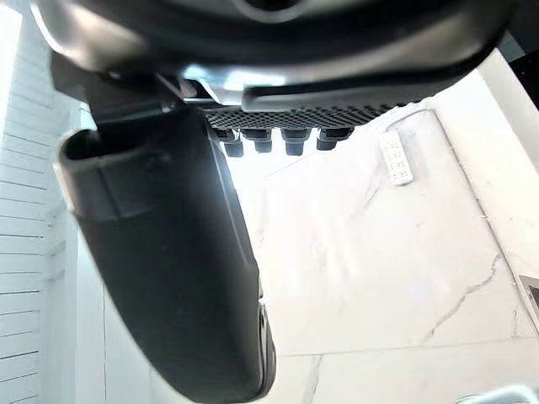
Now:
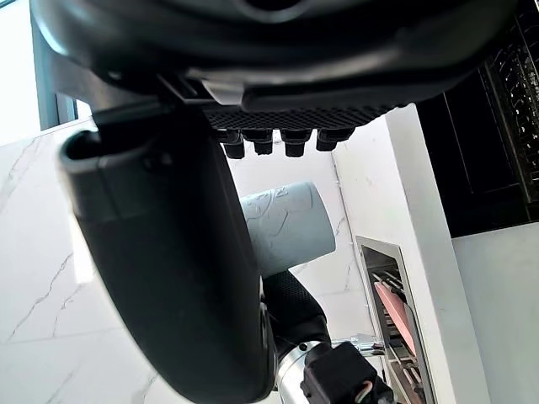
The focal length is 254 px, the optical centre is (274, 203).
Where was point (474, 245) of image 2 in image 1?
out of view
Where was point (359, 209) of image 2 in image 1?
[521, 245]
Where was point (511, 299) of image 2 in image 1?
out of view
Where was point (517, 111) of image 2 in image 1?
out of view
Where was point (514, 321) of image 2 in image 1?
out of view
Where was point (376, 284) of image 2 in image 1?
out of view
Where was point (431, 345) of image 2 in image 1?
out of view
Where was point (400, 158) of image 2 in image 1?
out of view
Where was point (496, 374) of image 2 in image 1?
out of view
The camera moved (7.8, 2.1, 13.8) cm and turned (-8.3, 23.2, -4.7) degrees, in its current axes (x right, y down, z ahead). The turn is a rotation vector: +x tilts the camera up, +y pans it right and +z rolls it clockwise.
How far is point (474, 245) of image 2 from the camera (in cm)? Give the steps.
In image 1: out of view, so can't triangulate
Depth ≈ 33.8 cm
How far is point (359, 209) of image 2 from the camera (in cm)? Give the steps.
In image 1: (521, 245)
Lens distortion: small
With the camera's turn undone = (521, 245) rotated by (8.3, -23.2, 4.7) degrees = (368, 214)
Shift in x = 368 − 359 = 9 px, too small to triangulate
Depth ≈ 65.9 cm
